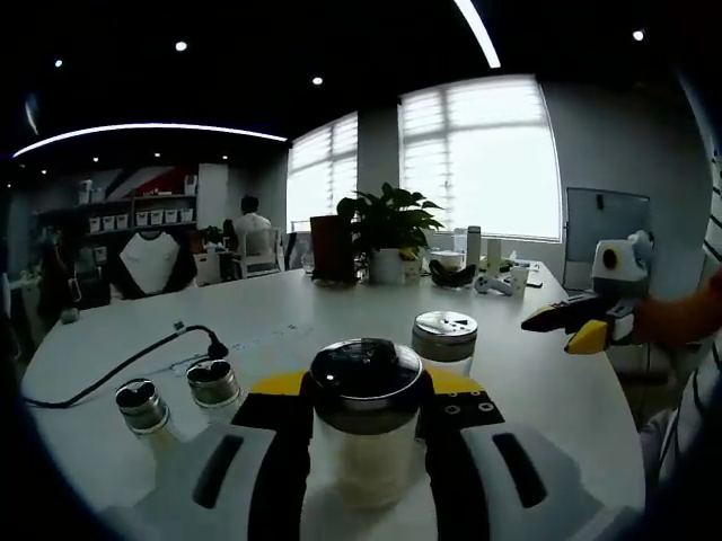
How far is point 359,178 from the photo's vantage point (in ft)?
9.775

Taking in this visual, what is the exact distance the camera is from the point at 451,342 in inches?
6.26

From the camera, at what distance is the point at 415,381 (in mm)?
98

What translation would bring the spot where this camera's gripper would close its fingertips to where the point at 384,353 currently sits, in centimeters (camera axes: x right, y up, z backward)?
(1.1, 0.3, 0.0)

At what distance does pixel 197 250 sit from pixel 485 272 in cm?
285.3

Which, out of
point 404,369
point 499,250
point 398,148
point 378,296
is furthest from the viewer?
point 398,148

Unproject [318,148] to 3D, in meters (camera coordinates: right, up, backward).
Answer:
(-0.813, 1.962, -3.495)

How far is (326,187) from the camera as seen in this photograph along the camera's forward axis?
136.67 inches

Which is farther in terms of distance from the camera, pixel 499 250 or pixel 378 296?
pixel 499 250

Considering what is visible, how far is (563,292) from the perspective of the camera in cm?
63.8

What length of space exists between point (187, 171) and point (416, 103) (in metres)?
4.474

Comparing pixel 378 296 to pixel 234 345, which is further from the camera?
pixel 378 296

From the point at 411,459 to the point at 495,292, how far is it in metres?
0.680

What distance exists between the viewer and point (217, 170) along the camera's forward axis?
407.1 cm

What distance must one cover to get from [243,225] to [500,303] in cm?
247.7

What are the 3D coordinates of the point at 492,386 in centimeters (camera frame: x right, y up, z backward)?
(16.3, -15.5, -25.1)

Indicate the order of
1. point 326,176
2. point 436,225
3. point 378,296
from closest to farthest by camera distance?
point 378,296 → point 436,225 → point 326,176

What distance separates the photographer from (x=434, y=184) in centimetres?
238.5

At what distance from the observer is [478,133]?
1966mm

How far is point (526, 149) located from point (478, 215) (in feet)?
2.871

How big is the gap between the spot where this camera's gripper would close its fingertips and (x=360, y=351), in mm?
5

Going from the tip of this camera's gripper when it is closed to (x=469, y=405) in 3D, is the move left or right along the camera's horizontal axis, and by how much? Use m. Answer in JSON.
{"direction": "right", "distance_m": 0.038}

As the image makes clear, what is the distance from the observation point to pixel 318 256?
943mm

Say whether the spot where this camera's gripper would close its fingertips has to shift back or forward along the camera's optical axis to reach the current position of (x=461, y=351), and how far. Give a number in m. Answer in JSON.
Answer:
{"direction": "forward", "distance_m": 0.036}

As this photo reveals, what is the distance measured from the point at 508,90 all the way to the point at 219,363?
290.6 cm

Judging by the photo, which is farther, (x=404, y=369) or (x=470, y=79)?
(x=470, y=79)

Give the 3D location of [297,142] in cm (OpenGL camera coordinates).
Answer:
(-131.6, 231.9, -383.0)
